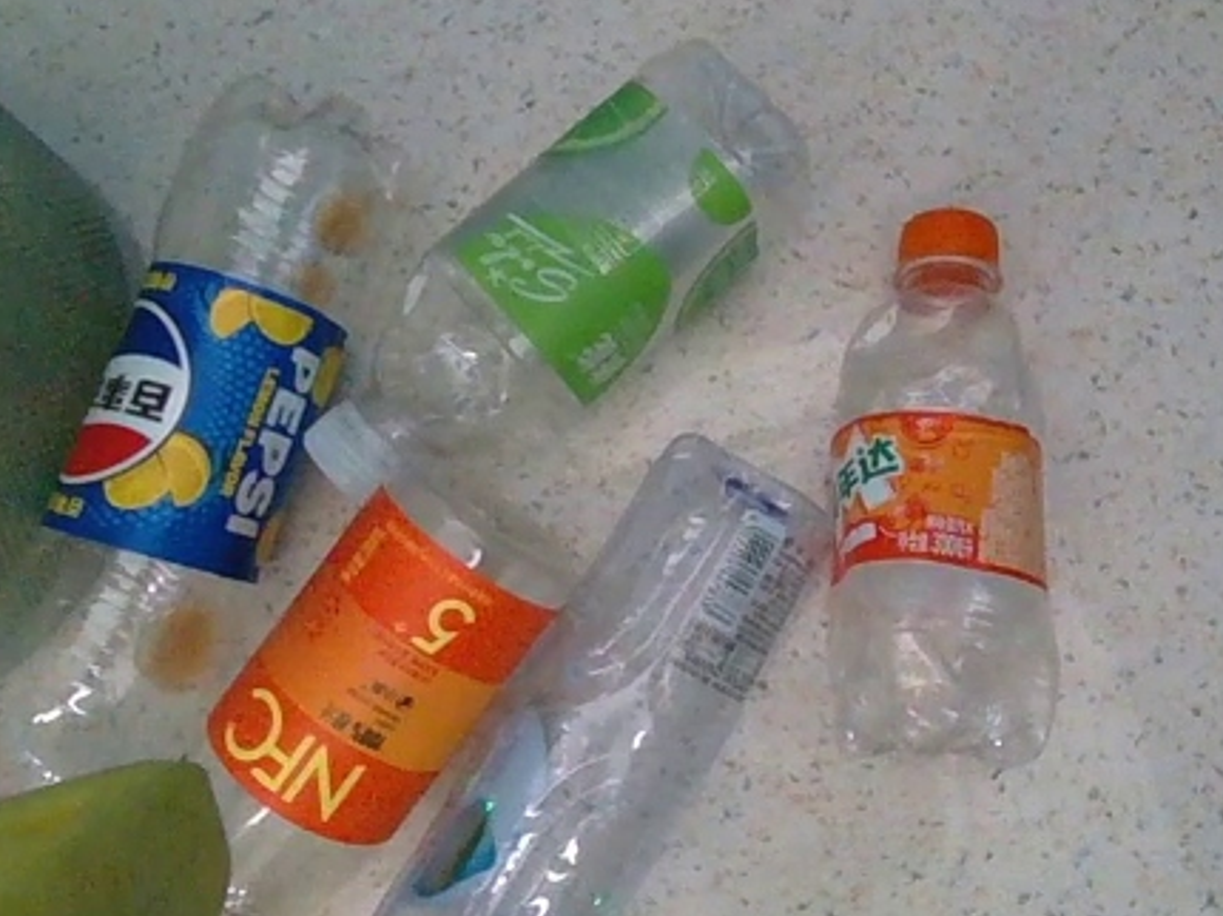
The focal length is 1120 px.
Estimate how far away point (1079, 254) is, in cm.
35.4
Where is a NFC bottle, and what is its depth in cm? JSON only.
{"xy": [365, 706], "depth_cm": 26.7}
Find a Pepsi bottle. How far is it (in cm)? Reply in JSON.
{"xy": [180, 422], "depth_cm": 29.0}
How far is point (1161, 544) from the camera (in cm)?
33.0
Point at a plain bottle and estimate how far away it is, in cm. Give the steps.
Location: (593, 792)
Edge pixels: (492, 720), (668, 824)
Size in the image = sqrt((668 - 492)**2 + (824 - 720)**2) = 204 px
Real size ~ 5.3 cm
Depth = focal length * real size / size in the image = 1120 * 5.3 / 204 = 29.1 cm
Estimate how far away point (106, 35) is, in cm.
38.8
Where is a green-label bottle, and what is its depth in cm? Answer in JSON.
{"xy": [593, 254], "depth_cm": 29.9}
